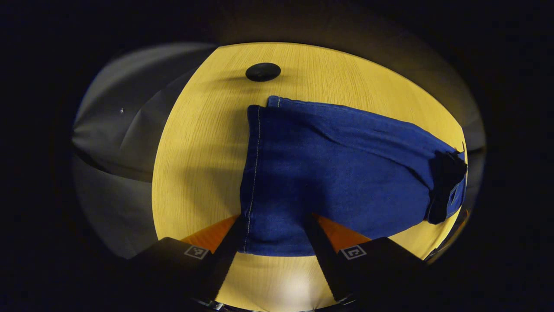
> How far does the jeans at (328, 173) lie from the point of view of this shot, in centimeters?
roughly 13.7 centimeters
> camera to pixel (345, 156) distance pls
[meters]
roughly 0.140 meters
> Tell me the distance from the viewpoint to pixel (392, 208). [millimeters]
roughly 125 millimeters
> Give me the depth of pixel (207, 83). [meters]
roughly 0.169 meters
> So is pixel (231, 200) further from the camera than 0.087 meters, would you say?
yes
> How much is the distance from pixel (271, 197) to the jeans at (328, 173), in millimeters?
roughly 64 millimeters
